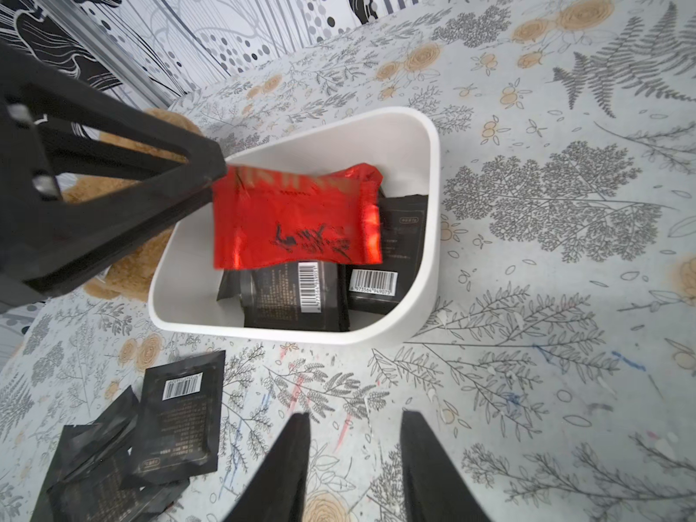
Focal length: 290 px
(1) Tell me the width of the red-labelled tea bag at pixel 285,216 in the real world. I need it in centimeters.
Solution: 5.0
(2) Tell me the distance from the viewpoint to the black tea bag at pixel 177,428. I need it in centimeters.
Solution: 24.4
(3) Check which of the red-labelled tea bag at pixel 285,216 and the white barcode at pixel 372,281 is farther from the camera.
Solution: white barcode
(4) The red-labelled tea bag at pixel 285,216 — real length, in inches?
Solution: 4.1
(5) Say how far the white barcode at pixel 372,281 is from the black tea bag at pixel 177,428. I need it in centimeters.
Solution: 20.2
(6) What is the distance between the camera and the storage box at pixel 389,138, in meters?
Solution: 0.227
